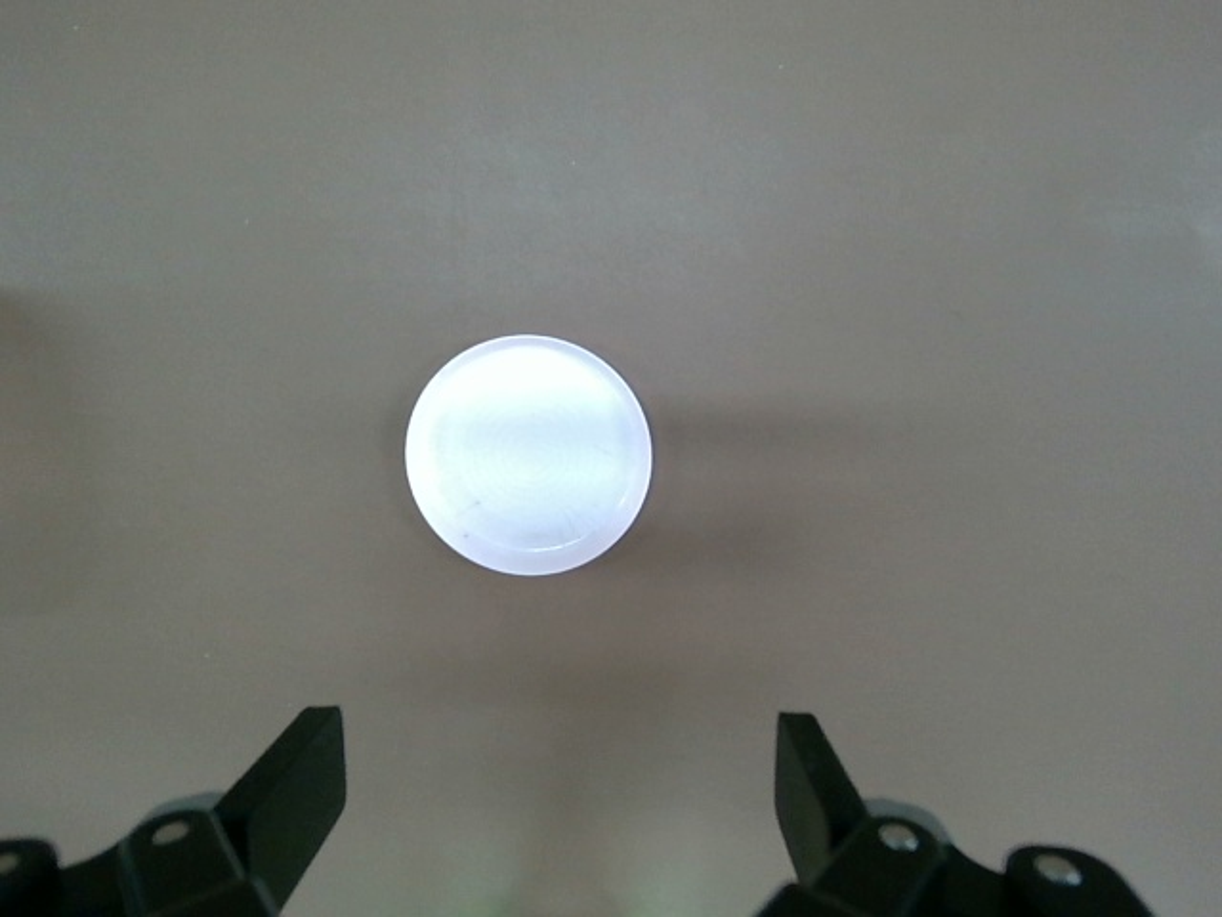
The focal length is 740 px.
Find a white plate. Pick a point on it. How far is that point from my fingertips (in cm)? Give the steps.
Where the fingertips would meet: at (567, 730), depth ≈ 16.4 cm
White plate: at (529, 451), depth ≈ 56.8 cm
Ahead = object depth − fingertip depth = 56.8 − 16.4 = 40.4 cm
Right of the fingertips ≈ -5.5 cm
Down from the fingertips ≈ -6.7 cm
Distance = √(ahead² + right² + down²) = √(40.4² + (-5.5)² + (-6.7)²) = 41.3 cm
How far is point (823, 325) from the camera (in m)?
0.56
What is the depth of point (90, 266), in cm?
54.1
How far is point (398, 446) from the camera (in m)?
0.57
